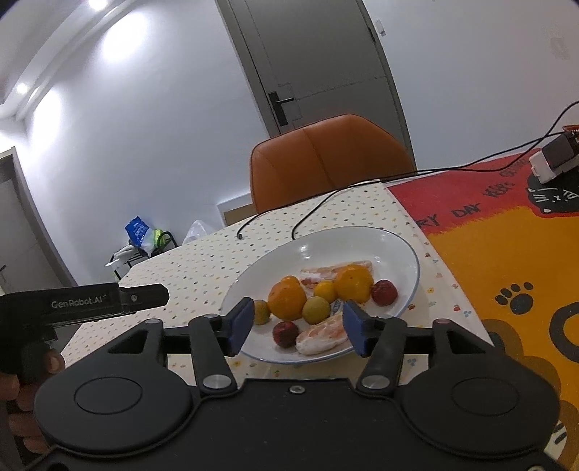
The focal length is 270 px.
1. Give me the depth of the white plate seen at 401,250. (in centimeters) Tell me briefly.
26.6 centimetres or so.
2. Pixel 166,340 or pixel 321,46, farther from camera? Answer in a sentence.
Pixel 321,46 is further away.
3. So how far away from us is pixel 258,114 in this picture (centimeters)? Answer in a sentence.
It's 160.8 centimetres away.
4. Depth order question: does pixel 246,101 come after pixel 404,193 going away from the camera? Yes or no?
yes
